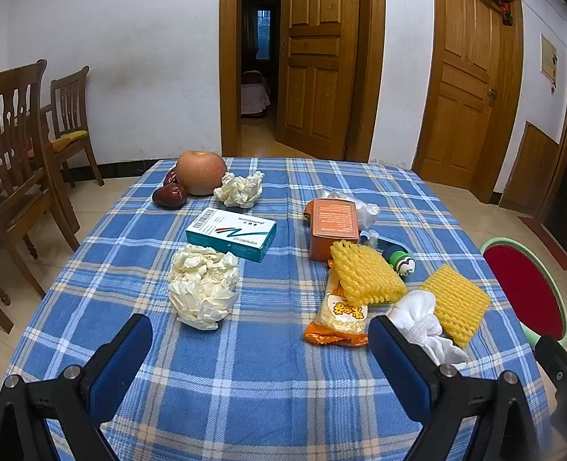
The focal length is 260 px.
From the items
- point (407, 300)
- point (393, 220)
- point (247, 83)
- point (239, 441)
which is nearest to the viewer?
point (239, 441)

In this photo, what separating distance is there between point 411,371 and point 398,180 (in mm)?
446

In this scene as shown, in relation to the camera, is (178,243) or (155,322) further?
(178,243)

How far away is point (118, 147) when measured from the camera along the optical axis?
1.519 metres

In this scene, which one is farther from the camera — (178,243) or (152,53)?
(152,53)

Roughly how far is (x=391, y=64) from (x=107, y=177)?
2.187 metres

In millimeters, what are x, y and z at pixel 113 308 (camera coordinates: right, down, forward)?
(-157, 72, 192)

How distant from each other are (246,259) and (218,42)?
59.10 inches

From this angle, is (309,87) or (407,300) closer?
(407,300)

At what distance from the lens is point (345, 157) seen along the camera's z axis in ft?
6.127

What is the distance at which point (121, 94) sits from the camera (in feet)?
4.241

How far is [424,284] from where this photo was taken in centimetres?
22.3

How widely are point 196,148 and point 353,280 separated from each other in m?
1.647

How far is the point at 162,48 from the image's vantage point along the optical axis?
115.7 cm

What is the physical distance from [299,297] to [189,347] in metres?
0.106

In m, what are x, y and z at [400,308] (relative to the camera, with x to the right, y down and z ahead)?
(0.092, 0.059, 0.179)

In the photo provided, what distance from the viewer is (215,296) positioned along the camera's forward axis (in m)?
0.183

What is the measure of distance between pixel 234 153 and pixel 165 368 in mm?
1625

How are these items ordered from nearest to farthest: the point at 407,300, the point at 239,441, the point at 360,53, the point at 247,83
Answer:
the point at 239,441
the point at 407,300
the point at 360,53
the point at 247,83

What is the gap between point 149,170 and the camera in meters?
0.443

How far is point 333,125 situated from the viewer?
1828mm

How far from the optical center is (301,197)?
373 millimetres

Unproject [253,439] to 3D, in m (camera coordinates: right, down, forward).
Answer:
(-0.016, 0.133, 0.123)
